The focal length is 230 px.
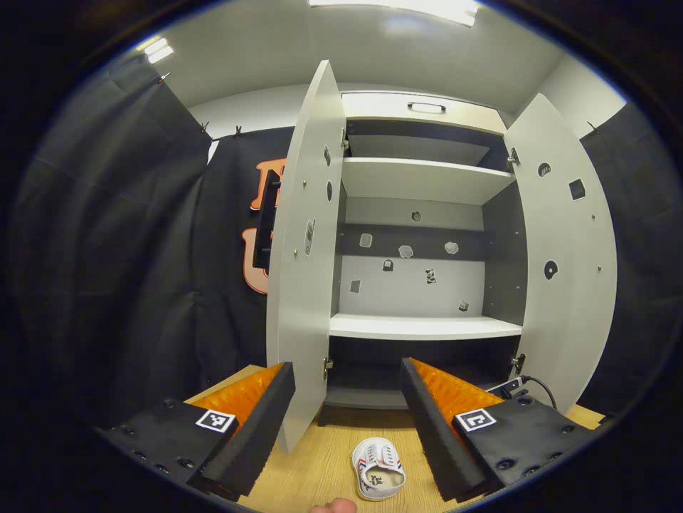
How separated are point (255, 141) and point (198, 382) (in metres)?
1.507

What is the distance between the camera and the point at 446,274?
27.22 inches

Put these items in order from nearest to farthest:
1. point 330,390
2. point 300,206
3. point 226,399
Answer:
point 226,399 < point 300,206 < point 330,390

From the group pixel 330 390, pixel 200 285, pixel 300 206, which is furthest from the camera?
pixel 200 285

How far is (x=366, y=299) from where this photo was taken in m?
0.723

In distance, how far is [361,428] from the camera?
41.5 cm

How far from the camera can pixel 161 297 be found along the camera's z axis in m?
0.644

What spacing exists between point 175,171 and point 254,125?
822 millimetres

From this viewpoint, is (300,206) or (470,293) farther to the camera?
(470,293)

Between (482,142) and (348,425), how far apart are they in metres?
1.015

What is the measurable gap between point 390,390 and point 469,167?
2.193 feet

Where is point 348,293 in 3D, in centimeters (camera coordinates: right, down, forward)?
(2.2, 13.5, 72.9)

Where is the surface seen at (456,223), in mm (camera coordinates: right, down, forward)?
(385, -127, 688)

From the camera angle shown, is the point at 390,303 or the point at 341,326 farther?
the point at 390,303

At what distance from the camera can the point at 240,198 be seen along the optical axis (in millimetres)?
1155

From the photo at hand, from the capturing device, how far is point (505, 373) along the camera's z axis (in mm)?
399

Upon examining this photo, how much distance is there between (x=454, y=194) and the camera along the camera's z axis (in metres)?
0.630

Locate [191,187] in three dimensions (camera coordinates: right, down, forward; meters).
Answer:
(-0.770, -0.403, 0.930)

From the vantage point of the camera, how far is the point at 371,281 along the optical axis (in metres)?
0.721

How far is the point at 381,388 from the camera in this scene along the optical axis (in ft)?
1.580

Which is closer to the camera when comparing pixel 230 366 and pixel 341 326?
pixel 341 326

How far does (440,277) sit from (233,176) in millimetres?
1221

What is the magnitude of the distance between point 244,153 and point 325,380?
1.382 meters
